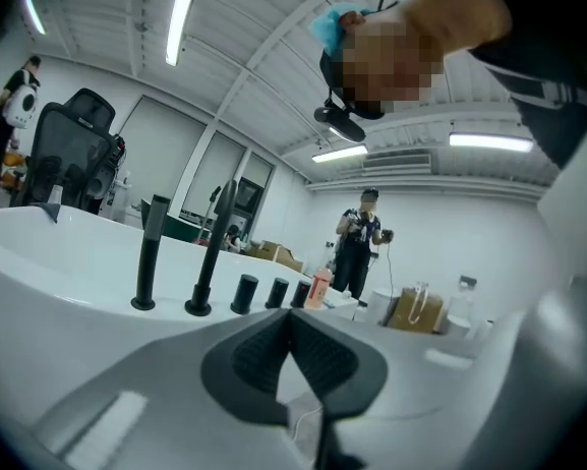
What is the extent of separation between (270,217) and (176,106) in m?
3.14

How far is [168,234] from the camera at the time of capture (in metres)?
1.85

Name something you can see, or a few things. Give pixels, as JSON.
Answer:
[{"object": "black office chair", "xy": [73, 156]}]

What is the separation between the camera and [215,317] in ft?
0.83

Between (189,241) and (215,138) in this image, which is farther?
(215,138)

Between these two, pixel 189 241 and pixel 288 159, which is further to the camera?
pixel 288 159

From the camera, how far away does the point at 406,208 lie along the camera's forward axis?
2.65 metres

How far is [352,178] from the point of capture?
126.11 inches

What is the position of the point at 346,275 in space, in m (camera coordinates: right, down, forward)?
(0.555, 0.420, 1.545)

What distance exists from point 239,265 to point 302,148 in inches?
110.90

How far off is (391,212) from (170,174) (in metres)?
4.40

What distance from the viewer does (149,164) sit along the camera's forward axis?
6.417ft

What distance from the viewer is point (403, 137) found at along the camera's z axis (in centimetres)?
189.7

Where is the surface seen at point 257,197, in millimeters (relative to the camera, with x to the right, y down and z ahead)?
(-861, -908, 3599)

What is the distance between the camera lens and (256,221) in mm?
3468

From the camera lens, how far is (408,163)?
6.970 feet

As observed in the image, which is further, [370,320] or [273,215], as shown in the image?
[273,215]

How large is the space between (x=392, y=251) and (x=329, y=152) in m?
2.21
